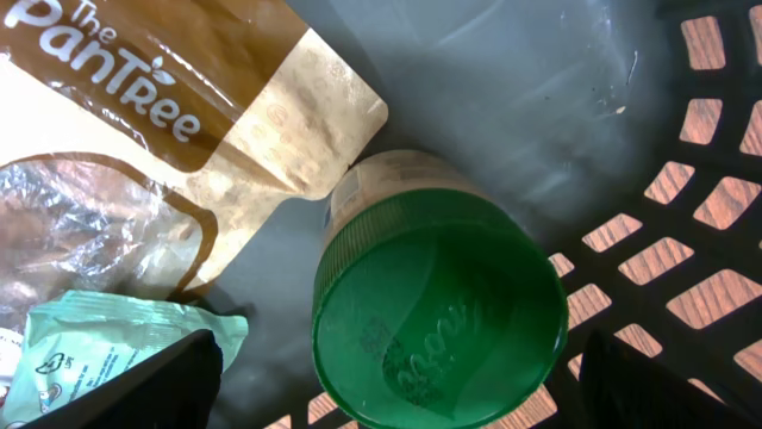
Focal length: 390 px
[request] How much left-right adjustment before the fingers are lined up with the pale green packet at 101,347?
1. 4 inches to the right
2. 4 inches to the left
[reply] 2. 4 inches to the left
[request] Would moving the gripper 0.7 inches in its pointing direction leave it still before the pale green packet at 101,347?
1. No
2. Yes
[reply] 2. Yes
